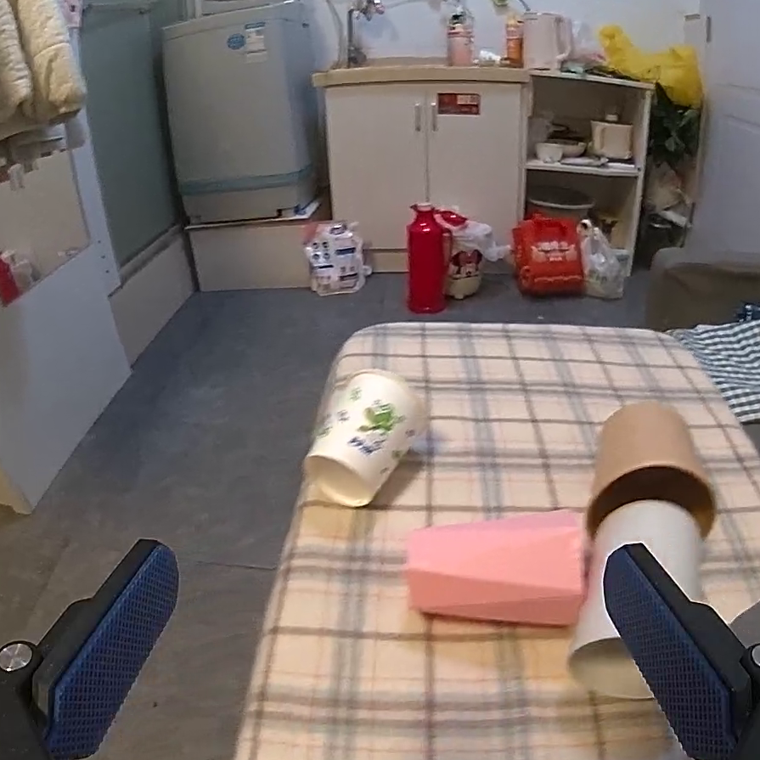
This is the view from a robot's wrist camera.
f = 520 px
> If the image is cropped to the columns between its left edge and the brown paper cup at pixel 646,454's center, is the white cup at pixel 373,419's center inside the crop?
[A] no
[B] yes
B
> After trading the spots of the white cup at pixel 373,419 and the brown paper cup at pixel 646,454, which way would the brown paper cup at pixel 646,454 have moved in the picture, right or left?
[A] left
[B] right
A
